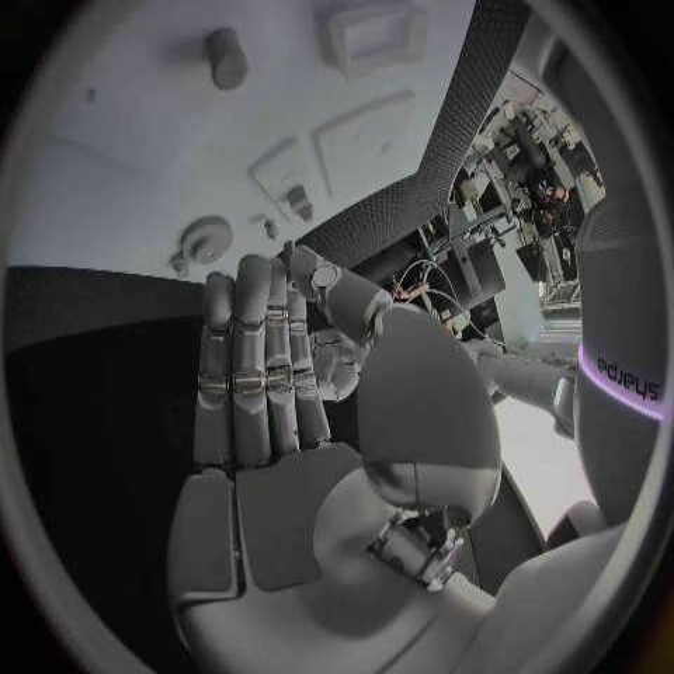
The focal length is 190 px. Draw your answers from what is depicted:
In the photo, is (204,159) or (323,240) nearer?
(204,159)

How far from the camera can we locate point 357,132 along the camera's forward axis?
15.4cm

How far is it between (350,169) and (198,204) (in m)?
0.184

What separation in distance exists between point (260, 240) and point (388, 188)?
0.812 feet

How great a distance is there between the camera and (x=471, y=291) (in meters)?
1.072

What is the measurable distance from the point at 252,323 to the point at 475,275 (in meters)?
1.401

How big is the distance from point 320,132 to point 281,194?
0.078 m

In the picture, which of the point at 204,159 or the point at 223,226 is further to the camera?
the point at 223,226

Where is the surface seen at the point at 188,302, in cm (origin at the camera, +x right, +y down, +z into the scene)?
(-26.6, -5.0, 29.0)

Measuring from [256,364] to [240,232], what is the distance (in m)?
0.193

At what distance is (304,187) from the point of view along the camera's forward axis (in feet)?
0.672

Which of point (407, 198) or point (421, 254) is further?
point (421, 254)

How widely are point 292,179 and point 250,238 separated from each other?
0.317 feet

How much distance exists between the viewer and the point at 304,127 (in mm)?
130

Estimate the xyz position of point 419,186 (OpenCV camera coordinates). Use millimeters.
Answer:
(193, -267, 344)

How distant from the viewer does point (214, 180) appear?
0.131 m

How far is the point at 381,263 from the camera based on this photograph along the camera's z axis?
55.34 inches

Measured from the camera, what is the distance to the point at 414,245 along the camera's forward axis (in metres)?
1.256

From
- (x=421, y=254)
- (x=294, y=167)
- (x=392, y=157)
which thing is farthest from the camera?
(x=421, y=254)

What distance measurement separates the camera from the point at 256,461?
0.079m

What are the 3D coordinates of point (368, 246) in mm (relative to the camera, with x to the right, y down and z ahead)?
(121, -240, 597)

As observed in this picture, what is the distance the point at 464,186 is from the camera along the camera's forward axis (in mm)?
1004

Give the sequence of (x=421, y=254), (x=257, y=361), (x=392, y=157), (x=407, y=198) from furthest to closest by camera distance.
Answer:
(x=421, y=254) → (x=407, y=198) → (x=392, y=157) → (x=257, y=361)
